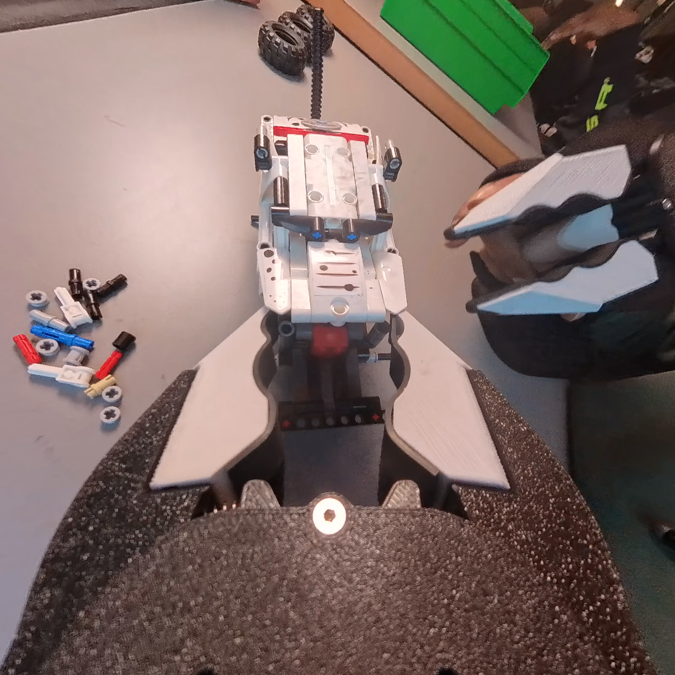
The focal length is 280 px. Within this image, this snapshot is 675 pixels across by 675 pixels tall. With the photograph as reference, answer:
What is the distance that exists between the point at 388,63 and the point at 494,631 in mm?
653

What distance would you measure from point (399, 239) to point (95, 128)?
25.9 cm

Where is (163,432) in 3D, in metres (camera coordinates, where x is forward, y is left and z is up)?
(0.072, 0.044, -0.024)

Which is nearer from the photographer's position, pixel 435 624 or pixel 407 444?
pixel 435 624

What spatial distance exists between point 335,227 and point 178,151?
17.8 centimetres

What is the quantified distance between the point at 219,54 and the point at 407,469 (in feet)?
1.37

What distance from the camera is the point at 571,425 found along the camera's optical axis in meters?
0.29

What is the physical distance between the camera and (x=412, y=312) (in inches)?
10.35

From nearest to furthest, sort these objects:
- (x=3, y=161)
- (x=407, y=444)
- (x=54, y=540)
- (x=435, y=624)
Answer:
(x=435, y=624), (x=407, y=444), (x=54, y=540), (x=3, y=161)

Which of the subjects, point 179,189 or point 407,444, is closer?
point 407,444

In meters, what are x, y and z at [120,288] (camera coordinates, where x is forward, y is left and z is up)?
(0.161, 0.124, 0.028)

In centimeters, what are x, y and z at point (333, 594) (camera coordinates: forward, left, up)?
(4.3, 0.1, -3.9)

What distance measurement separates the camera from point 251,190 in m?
0.24

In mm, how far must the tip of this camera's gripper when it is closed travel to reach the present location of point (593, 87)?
1022

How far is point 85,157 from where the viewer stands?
184mm

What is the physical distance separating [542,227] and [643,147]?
52mm

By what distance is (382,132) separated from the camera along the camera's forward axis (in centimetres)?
38.5

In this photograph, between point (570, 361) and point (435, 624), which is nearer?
point (435, 624)

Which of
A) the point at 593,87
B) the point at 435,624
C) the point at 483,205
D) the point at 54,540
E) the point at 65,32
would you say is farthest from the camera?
the point at 593,87

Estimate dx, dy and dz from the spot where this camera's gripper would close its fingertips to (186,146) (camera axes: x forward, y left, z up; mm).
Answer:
(72, 120, 137)

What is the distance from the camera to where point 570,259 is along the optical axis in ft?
0.59

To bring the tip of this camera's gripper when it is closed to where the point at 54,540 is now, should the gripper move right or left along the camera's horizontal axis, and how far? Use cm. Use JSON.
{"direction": "left", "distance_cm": 9.2}

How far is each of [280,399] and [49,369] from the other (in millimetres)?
109

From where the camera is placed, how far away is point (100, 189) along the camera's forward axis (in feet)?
0.59

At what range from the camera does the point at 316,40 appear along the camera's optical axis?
0.510ft

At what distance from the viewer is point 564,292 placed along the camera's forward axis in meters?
0.13

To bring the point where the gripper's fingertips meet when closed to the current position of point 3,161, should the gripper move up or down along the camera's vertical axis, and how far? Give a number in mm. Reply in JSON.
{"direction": "up", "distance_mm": 85}
